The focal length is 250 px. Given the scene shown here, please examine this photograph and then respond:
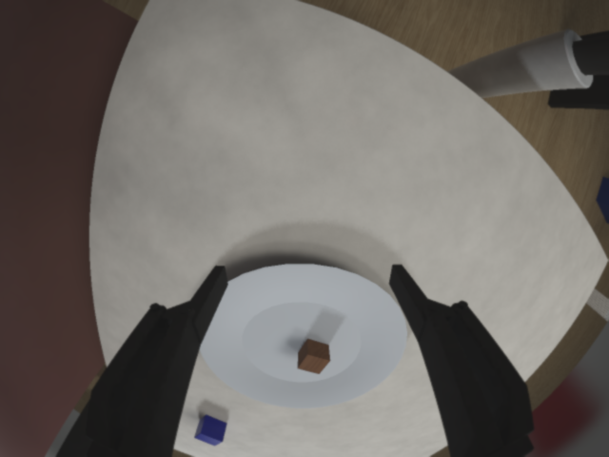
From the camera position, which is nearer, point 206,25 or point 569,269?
point 206,25

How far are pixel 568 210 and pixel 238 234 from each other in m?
0.47

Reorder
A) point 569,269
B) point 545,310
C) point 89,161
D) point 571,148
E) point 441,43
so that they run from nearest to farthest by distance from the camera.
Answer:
1. point 569,269
2. point 545,310
3. point 89,161
4. point 441,43
5. point 571,148

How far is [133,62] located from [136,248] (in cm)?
20.9

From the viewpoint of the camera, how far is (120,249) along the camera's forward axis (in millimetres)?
247

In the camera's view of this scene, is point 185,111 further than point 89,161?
No

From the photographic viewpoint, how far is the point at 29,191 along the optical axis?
23.1cm

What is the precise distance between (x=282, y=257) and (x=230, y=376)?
0.652 ft

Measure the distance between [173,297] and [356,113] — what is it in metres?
0.28

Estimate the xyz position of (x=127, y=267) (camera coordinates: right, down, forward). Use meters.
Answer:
(-0.222, 0.048, 0.255)

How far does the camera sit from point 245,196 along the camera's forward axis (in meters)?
0.23

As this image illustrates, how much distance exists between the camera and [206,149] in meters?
0.21

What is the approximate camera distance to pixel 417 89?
0.19m

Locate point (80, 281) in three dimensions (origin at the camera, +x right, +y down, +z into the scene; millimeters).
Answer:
(-573, 135, 446)

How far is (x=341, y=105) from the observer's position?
19.8cm

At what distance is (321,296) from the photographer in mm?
253

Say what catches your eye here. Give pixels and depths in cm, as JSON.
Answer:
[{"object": "block", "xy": [313, 356], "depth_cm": 25.4}, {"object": "plate", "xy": [296, 313], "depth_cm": 26.6}]

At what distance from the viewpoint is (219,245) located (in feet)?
0.80
